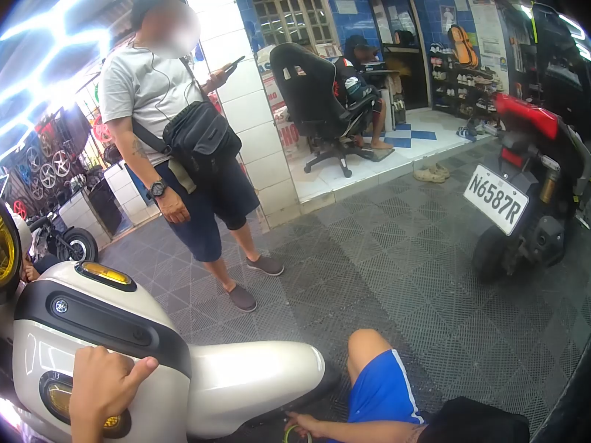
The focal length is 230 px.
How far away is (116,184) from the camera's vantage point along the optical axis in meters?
2.034

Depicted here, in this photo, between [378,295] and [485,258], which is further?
[378,295]

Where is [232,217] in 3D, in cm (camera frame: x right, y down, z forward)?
(-28.8, -2.1, 101.0)

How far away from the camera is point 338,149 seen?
69.77 inches

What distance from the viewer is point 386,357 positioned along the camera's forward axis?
507 mm

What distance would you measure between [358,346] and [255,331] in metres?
0.607

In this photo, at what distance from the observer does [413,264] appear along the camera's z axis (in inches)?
42.06

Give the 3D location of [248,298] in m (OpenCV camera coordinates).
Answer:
(-0.250, 0.409, 1.143)

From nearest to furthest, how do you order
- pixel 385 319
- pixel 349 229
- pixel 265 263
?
1. pixel 385 319
2. pixel 265 263
3. pixel 349 229

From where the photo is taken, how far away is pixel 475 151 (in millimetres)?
1834

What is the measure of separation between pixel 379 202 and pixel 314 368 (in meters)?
1.306

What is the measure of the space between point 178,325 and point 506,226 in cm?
159.9

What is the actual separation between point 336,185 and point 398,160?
67.0cm

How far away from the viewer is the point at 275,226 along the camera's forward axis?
63.28 inches

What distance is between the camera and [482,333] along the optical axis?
2.151 feet

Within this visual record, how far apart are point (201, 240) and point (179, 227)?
0.344 feet

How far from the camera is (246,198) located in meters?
0.959

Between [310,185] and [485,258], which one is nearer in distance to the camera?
[485,258]

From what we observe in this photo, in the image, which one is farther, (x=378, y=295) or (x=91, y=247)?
(x=91, y=247)

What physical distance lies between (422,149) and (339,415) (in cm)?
217.9

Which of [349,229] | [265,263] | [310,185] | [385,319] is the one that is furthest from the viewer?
[310,185]

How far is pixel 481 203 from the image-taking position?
0.541 metres

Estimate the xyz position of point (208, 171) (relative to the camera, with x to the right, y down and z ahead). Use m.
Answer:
(-0.280, -0.164, 0.683)
